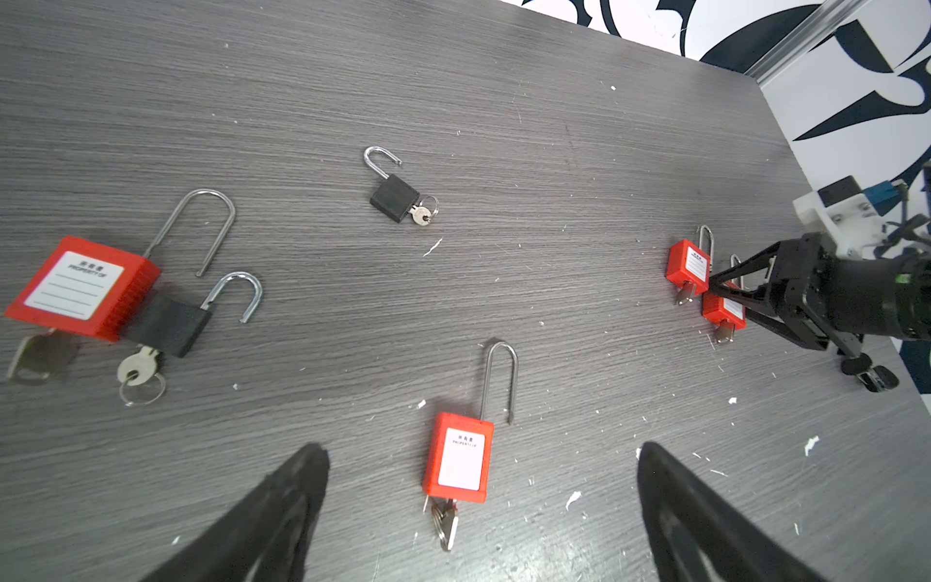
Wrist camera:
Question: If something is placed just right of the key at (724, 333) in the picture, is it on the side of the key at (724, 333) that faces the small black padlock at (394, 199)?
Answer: no

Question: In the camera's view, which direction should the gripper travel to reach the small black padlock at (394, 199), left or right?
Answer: left

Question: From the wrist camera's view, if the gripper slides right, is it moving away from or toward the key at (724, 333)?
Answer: toward

